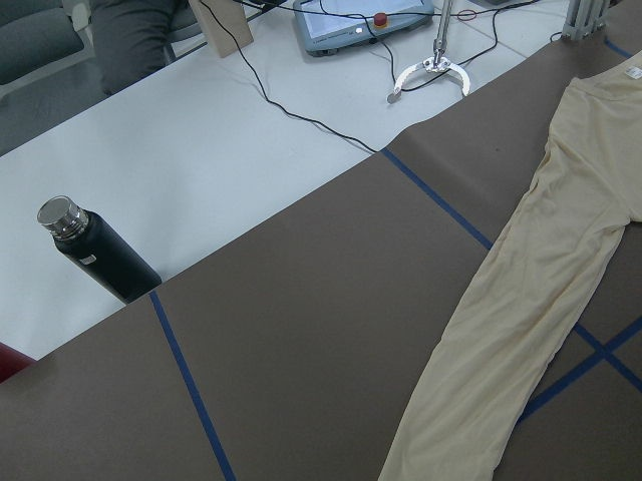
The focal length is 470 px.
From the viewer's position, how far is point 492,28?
99.0 centimetres

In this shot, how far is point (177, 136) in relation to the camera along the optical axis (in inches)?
39.78

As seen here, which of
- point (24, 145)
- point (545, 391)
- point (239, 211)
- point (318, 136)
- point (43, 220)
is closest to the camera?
point (545, 391)

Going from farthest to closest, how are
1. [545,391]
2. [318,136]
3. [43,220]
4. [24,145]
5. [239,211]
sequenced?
[24,145], [318,136], [239,211], [43,220], [545,391]

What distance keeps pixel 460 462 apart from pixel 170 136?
0.853 m

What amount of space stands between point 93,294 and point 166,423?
35.5cm

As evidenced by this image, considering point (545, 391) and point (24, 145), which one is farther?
point (24, 145)

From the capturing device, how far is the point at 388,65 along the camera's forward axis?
0.994m

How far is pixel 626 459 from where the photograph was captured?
43.5 centimetres

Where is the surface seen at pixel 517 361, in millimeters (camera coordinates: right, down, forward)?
(211, 127, 502)

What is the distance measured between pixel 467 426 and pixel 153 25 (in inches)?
48.79

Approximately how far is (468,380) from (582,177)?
318 mm

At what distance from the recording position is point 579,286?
53.2cm

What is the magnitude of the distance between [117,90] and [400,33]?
2.504 ft

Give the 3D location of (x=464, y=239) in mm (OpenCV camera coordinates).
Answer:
(185, -4, 601)

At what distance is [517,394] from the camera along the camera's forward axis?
1.588 ft

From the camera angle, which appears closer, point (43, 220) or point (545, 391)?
point (545, 391)

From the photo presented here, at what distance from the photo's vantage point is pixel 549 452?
0.453m

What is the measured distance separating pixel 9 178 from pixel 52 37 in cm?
109.2

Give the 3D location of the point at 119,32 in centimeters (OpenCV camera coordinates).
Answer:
(-52.8, -55.3, 122.0)

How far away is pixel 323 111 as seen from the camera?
3.138 ft

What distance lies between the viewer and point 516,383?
491 millimetres

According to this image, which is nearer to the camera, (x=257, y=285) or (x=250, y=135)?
(x=257, y=285)
